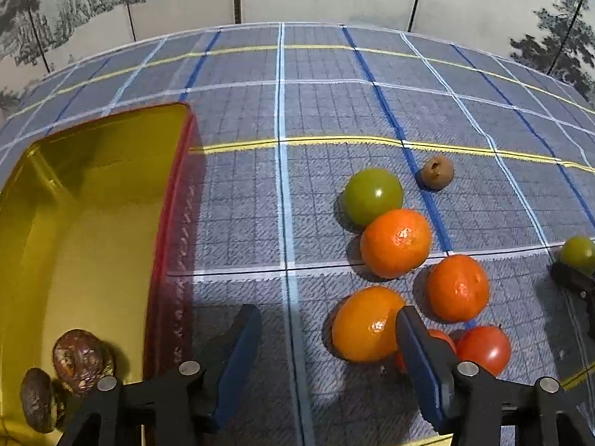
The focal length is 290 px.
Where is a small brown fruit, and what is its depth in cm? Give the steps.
Pixel: (435, 172)
Edges: (425, 162), (448, 185)
Size in pixels = √((448 − 425)² + (185 − 162)²) = 33 px
Actual size ≈ 2.3 cm
Distance from the camera = focal length × actual size ÷ size in pixels = 290 × 2.3 ÷ 33 = 20.2 cm
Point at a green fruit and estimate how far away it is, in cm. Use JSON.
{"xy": [373, 196], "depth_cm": 16.2}
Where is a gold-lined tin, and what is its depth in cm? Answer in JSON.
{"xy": [88, 222], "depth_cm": 16.9}
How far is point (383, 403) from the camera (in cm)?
13.0
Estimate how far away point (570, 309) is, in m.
0.164
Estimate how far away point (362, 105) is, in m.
0.266
